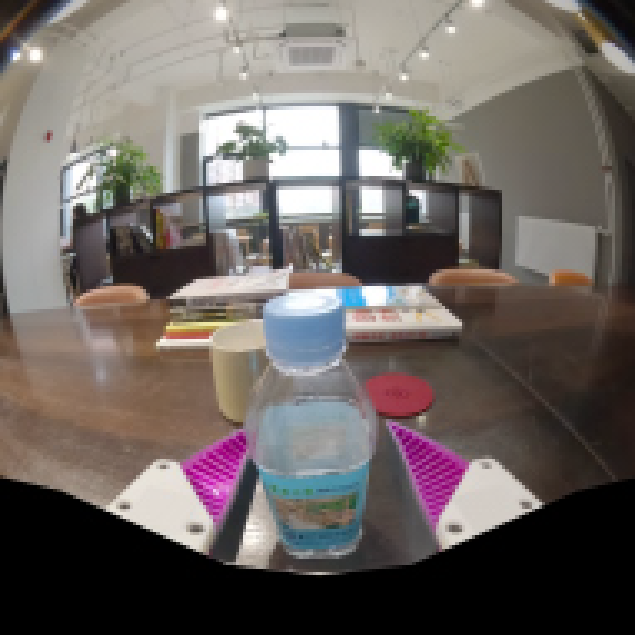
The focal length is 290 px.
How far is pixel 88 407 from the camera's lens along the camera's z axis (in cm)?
29.2

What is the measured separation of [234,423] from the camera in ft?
0.97

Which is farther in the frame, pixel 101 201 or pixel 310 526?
pixel 101 201

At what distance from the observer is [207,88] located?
4270 mm

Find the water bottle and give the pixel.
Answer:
(314,440)

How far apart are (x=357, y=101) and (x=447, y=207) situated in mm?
4961

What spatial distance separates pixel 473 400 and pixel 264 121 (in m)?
6.45

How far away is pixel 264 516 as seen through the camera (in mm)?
181

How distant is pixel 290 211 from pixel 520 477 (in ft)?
18.56

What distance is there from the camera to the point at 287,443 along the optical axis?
0.11 m

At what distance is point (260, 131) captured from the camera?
150.3 centimetres

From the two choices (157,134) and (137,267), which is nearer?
(137,267)

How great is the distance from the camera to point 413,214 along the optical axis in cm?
486.7

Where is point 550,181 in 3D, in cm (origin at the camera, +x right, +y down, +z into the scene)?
(291.0, -168.6, 239.2)

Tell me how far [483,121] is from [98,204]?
17.472 feet

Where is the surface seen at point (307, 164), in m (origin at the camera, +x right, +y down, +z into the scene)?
(-0.211, -3.138, 5.399)

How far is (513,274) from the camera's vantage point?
355.1 cm

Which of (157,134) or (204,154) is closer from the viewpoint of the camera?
(157,134)

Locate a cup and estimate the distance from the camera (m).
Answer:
(237, 364), 0.271 m
